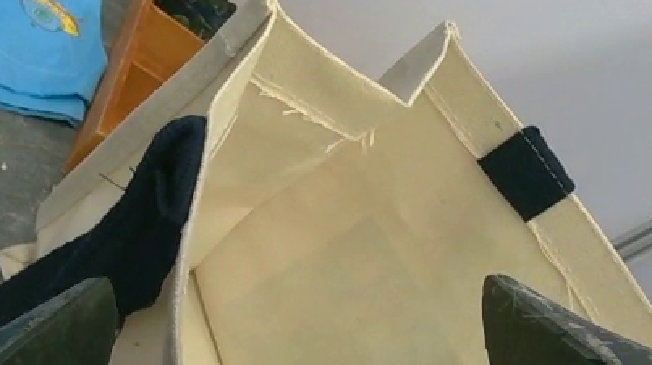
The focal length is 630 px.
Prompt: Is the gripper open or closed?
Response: It's open.

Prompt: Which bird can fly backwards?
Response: The hummingbird.

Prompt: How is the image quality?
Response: The scene is fairly well lit, but the image is a little soft and low in resolution.

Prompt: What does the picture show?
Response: A robot gripper is over an open cream-coloured fabric bag or bin with dark navy straps, with a blue cloth and an orange-brown wooden object in the corner.

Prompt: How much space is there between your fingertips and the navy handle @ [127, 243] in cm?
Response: 6.0

